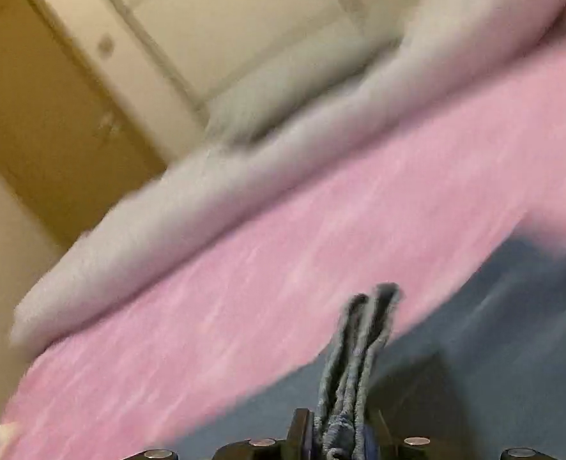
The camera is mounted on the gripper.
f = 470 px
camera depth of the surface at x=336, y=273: 18 in
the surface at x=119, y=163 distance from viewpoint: 86 in
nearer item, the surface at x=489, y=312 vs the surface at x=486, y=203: the surface at x=489, y=312
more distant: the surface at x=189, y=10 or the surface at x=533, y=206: the surface at x=189, y=10
